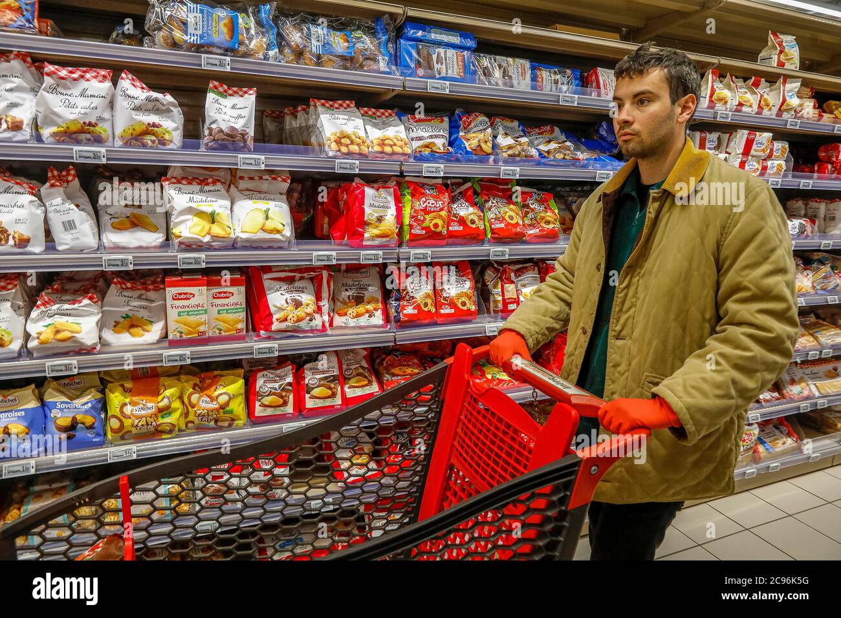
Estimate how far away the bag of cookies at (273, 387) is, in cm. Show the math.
Opposite edges: (283, 361), (283, 419)
Real size ≈ 25.8 cm
Size in pixels = 419 − 361 = 58 px
Focal length ≈ 550 px
Depth = focal length × real size / size in pixels = 550 × 25.8 / 58 = 244.7 cm
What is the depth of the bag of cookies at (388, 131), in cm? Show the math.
Opposite edges: (385, 109), (385, 159)
Real size ≈ 23.2 cm
Size in pixels = 159 − 109 = 50 px
Depth = focal length × real size / size in pixels = 550 × 23.2 / 50 = 255.2 cm
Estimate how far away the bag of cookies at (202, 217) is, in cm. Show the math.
Opposite edges: (198, 177), (198, 248)
Real size ≈ 28.9 cm
Size in pixels = 248 − 177 = 71 px
Depth = focal length × real size / size in pixels = 550 × 28.9 / 71 = 223.9 cm
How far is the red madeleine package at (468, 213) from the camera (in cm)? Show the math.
Opposite edges: (467, 182), (467, 244)
Real size ≈ 31.1 cm
Size in pixels = 244 − 182 = 62 px
Depth = focal length × real size / size in pixels = 550 × 31.1 / 62 = 275.9 cm
